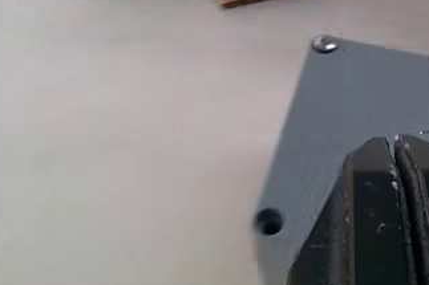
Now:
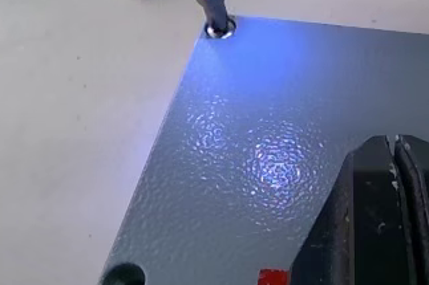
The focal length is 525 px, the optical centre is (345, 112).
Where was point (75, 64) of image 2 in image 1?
[171, 61]
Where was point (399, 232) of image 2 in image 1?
on the gripper
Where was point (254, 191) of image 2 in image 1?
hidden
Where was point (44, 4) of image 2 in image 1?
[142, 9]
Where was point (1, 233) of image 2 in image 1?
[121, 192]
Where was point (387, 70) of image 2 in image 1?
out of view
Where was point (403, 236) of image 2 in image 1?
on the gripper
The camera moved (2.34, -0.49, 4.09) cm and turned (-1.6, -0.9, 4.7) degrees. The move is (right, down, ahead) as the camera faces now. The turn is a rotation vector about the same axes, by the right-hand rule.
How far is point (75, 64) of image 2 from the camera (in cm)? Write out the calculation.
In image 1: (171, 61)
Lens distortion: small
With the camera's turn undone = (171, 61) rotated by (1.6, 0.9, -4.7) degrees = (175, 61)
Shift in x = 175 − 75 = 100 px
Pixels from centre = 175 − 345 = -170 px
Depth = (focal length × move right − pixels from centre × move ahead) ÷ shift = (525 × 2.34 − (-170) × 4.09) ÷ 100 = (1228.5 − (-695.3)) ÷ 100 = 1923.8 ÷ 100 = 19.2 cm
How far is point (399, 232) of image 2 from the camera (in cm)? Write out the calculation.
In image 1: it moves with the camera, so can't triangulate
Depth by eye ≈ 6.9 cm
